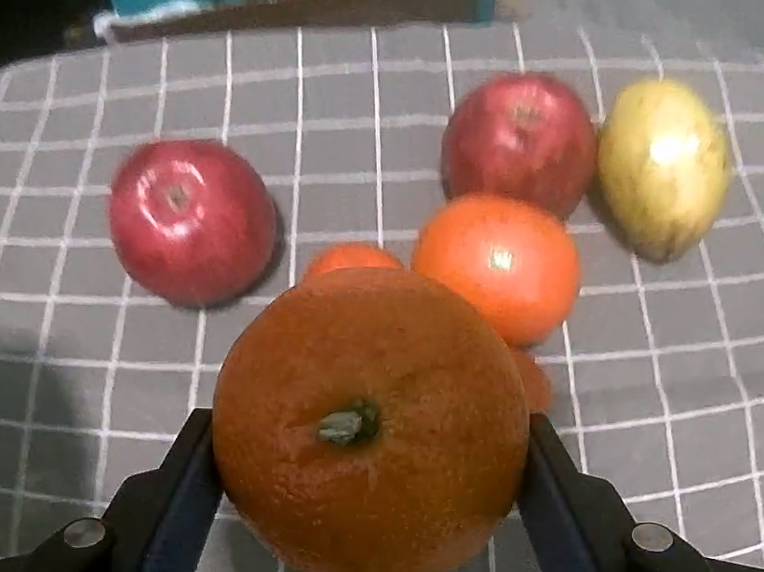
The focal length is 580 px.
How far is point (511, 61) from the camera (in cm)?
28.9
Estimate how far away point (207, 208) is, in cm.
21.4
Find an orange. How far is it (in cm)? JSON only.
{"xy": [368, 428], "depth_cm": 7.7}
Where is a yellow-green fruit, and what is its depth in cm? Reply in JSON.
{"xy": [663, 151], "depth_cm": 21.2}
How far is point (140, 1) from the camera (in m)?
0.420
